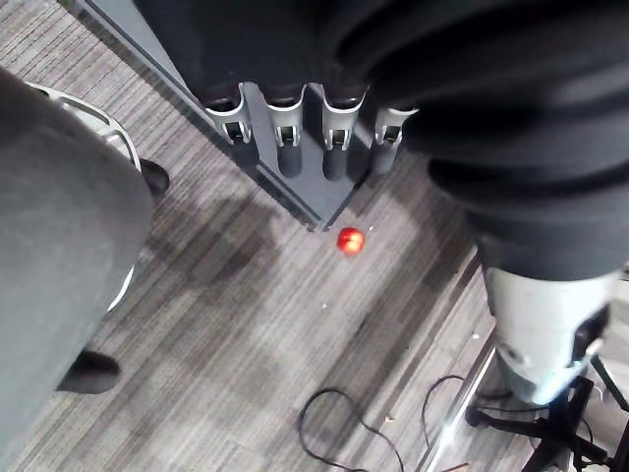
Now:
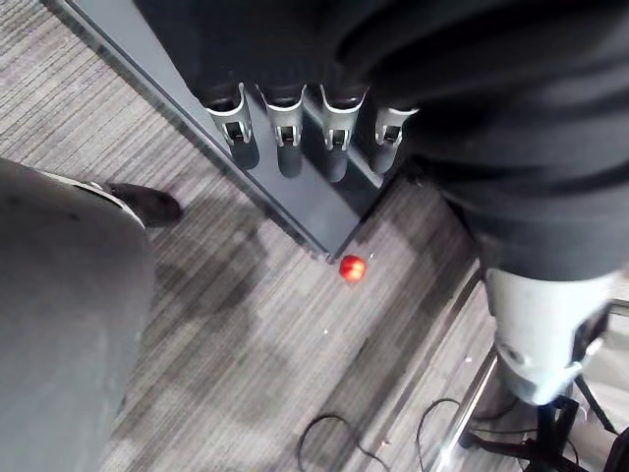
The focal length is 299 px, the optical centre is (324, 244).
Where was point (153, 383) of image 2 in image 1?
[149, 354]
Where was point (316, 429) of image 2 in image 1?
[317, 403]
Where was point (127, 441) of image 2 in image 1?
[124, 412]
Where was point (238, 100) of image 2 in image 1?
on the gripper
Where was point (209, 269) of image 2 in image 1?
[202, 241]
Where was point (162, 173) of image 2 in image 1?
[149, 142]
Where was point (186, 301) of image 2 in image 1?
[179, 273]
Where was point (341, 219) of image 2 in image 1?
[333, 184]
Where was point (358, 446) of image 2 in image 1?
[361, 422]
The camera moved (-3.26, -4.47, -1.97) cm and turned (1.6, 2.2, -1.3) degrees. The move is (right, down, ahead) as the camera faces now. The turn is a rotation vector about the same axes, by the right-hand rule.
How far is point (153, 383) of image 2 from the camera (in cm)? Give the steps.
Match in image 1: (149, 354)
Lens distortion: small
Corrected for the turn = (149, 354) rotated by (-1.6, -2.2, 1.3) degrees = (129, 362)
Shift in x = 129 - 153 = -24 px
Pixels from centre = 129 - 324 = -195 px
Depth = (focal length × move right - pixels from centre × move ahead) / shift = (299 × (-3.26) - (-195) × (-1.97)) / (-24) = (-974.74 - 384.15) / (-24) = -1358.89 / (-24) = 56.6 cm
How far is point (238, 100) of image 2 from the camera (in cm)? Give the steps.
Match in image 1: it moves with the camera, so can't triangulate
Estimated depth ≈ 11.5 cm
